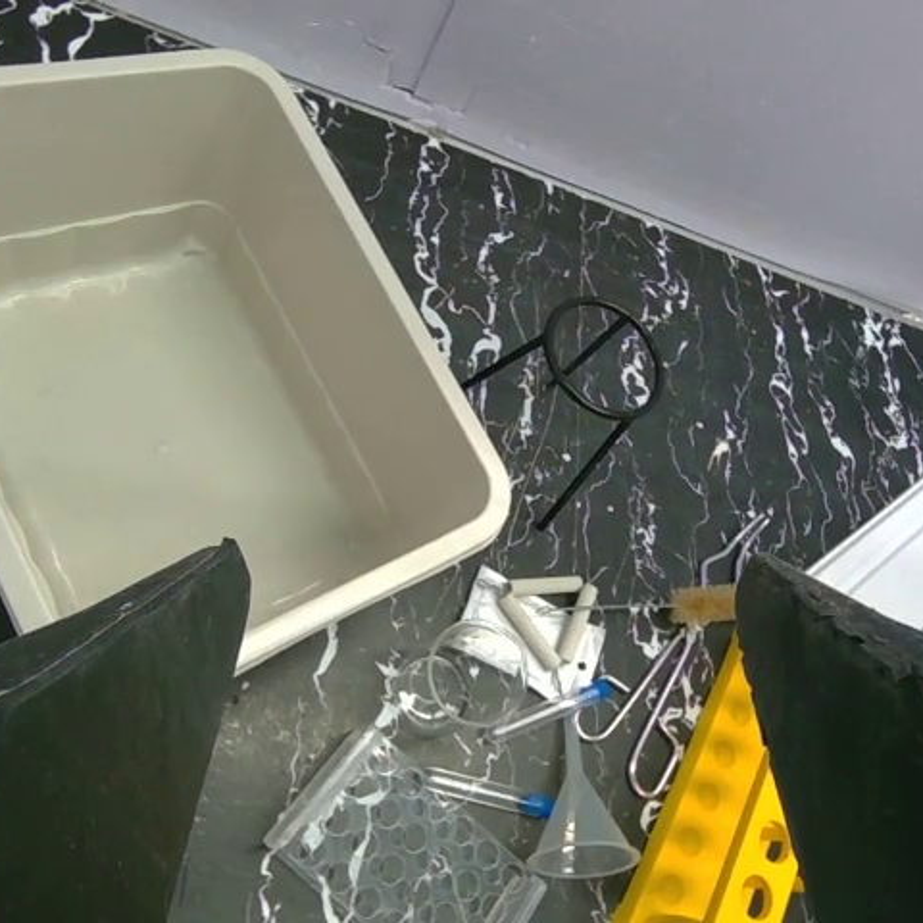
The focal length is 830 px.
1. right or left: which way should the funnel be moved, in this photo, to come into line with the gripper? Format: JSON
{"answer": "left"}
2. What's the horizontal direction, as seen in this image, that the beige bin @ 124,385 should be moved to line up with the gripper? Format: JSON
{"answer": "right"}
